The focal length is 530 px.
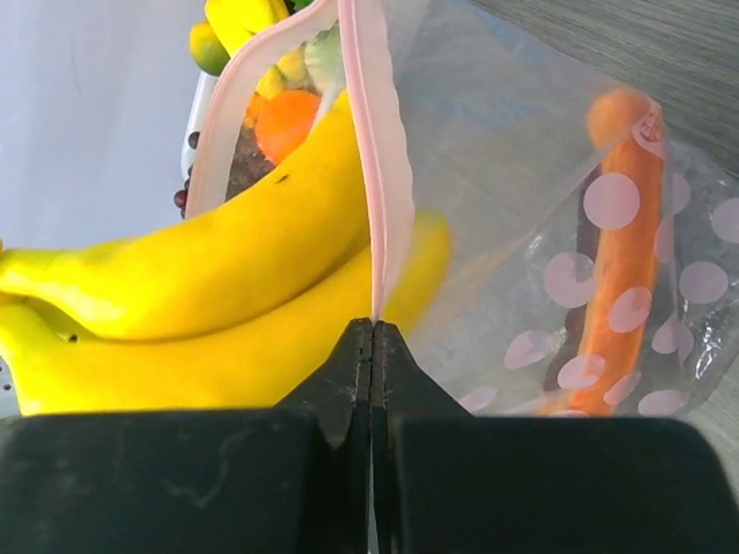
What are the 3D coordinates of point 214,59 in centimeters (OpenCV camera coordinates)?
(-16.2, -22.7, 54.7)

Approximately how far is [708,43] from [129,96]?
2.101ft

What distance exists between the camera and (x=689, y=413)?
1.086ft

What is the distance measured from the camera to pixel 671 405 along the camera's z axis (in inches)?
13.07

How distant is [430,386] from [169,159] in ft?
2.485

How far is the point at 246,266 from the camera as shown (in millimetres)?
150

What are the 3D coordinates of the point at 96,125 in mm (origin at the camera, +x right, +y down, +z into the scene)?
(-352, -195, 680)

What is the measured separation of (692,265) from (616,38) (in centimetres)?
17.3

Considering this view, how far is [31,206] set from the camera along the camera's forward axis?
701mm

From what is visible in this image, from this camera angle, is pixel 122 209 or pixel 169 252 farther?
pixel 122 209

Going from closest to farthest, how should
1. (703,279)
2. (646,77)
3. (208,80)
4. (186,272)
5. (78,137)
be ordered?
(186,272), (703,279), (646,77), (208,80), (78,137)

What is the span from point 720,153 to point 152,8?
62.3 centimetres

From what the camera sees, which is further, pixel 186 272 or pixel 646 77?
pixel 646 77

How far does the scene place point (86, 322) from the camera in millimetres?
150

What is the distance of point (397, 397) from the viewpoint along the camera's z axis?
3.48 inches

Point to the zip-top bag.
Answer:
(517, 119)

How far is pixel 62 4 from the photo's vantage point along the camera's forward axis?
582mm

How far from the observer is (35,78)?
613mm
